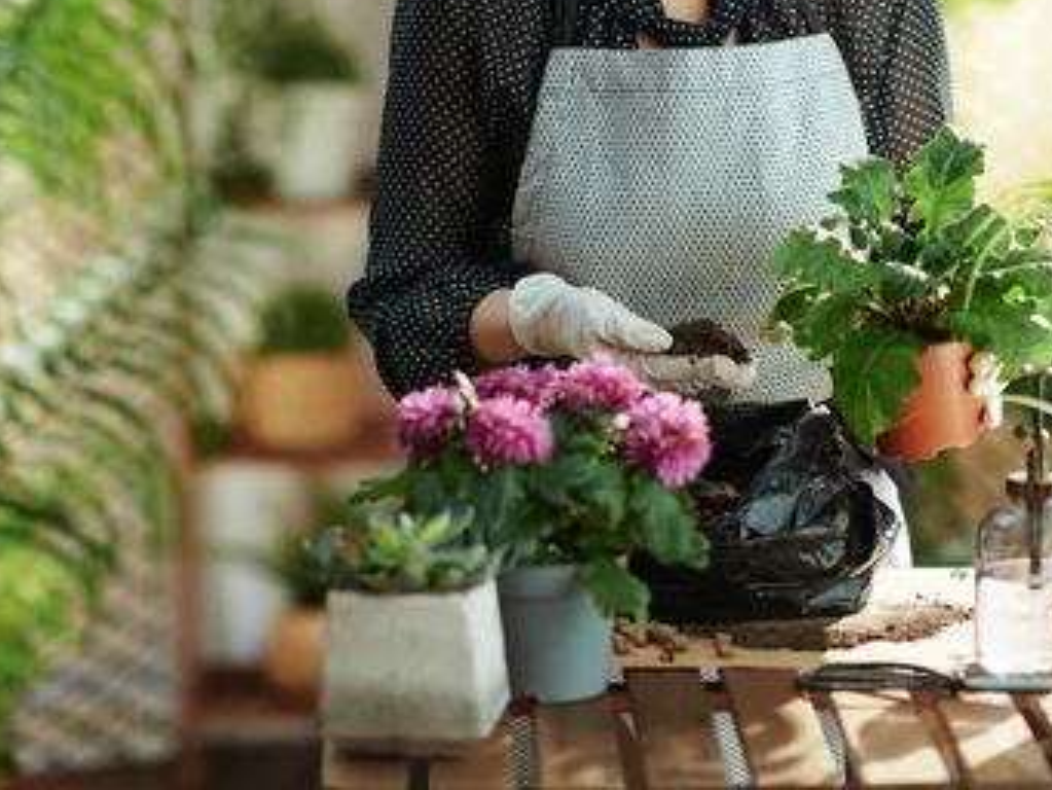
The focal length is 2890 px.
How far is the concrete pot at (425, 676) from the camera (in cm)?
183.0
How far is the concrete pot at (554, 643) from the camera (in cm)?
193.4
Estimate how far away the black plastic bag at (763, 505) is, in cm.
210.0
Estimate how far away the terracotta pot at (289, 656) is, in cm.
508.4
